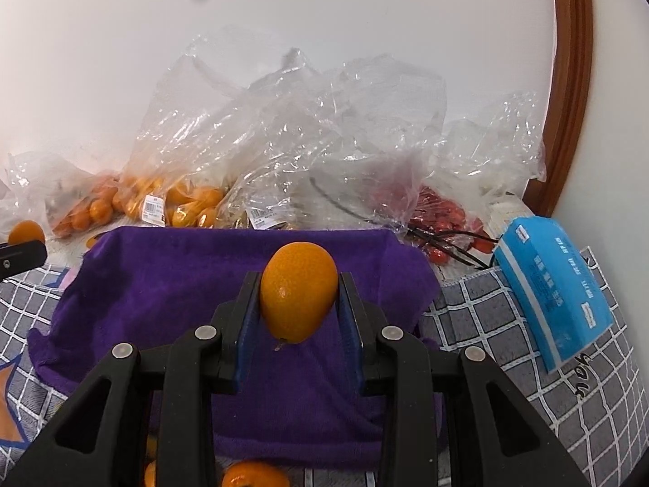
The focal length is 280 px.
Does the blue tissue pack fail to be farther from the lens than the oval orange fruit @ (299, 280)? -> no
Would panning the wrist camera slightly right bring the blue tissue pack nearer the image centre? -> yes
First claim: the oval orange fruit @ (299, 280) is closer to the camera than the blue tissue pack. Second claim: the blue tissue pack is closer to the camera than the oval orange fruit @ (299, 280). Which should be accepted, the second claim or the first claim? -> the first claim
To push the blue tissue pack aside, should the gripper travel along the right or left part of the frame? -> right
